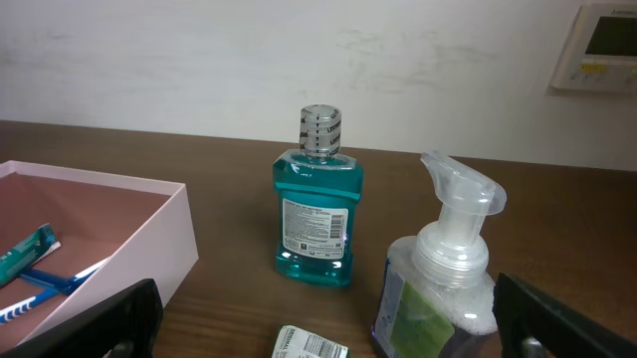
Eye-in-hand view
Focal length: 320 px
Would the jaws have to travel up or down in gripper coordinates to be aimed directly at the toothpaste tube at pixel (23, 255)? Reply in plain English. Move the gripper down.
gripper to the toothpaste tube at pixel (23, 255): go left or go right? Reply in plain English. For the toothpaste tube at pixel (23, 255), it's left.
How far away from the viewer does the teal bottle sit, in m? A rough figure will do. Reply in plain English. I'd estimate 0.26 metres.
